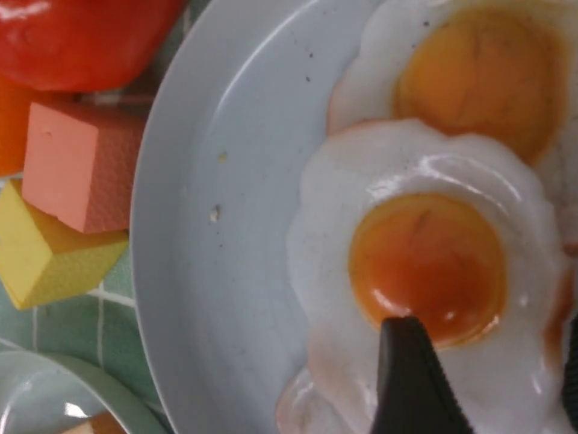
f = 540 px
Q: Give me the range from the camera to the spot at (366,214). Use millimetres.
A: 136 mm
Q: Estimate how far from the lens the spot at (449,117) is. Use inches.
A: 5.2 in
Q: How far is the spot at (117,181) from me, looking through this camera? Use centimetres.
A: 18.3 cm
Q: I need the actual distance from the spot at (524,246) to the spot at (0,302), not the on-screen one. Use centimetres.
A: 25.6 cm
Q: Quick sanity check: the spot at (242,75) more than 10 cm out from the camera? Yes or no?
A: yes
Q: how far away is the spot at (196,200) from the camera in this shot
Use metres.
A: 0.186 m
